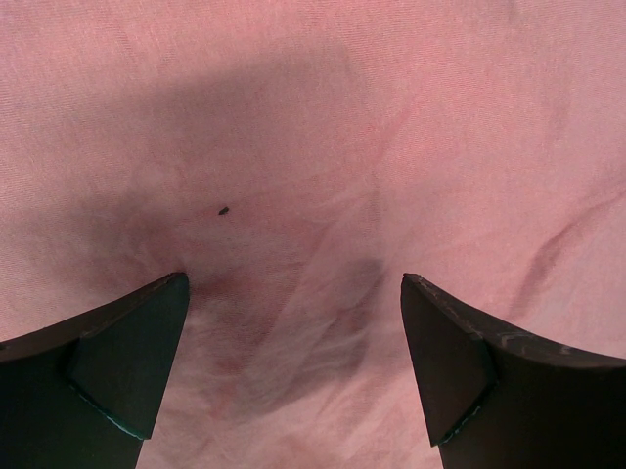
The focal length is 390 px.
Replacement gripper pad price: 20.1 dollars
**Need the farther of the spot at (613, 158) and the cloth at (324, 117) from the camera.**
the spot at (613, 158)

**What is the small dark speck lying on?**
On the pink fabric

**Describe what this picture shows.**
Two dark gripper fingers reach in from the bottom corners over a slightly wrinkled pink fabric with a small dark speck on it.

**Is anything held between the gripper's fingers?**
No, the gripper's fingers are apart with nothing held between them.

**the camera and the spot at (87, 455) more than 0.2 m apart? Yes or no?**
no

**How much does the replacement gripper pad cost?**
The replacement gripper pad costs 20.1 dollars.

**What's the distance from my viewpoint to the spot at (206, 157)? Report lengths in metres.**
0.134 m

